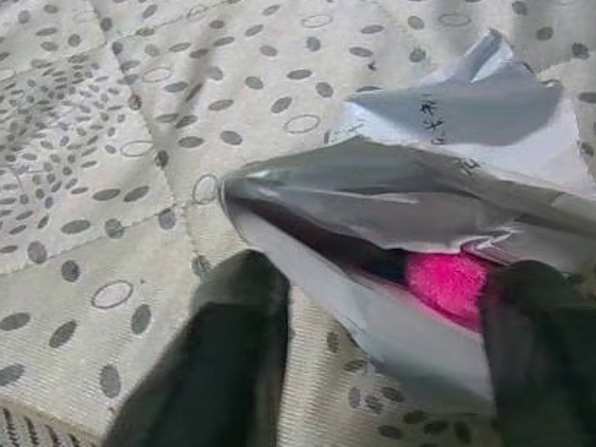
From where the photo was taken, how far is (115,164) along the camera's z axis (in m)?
0.20

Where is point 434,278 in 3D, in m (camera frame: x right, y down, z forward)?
(0.027, 0.011, 0.115)

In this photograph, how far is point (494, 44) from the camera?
0.14 metres

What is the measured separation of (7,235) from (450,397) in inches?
5.54

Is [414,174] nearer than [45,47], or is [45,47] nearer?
[414,174]

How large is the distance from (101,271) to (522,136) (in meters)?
0.12

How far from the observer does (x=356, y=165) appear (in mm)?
110

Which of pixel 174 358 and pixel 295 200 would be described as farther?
pixel 295 200

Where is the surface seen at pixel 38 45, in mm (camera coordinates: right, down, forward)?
(-105, -72, 250)

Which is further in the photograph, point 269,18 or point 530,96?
point 269,18

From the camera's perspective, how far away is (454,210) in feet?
0.38

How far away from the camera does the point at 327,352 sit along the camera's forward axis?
0.13 metres

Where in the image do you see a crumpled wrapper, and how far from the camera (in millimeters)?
(454, 239), 117 millimeters

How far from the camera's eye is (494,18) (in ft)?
0.70

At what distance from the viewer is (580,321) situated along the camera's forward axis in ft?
0.25

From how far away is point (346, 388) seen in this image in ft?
0.41

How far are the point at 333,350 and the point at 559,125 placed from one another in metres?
0.07
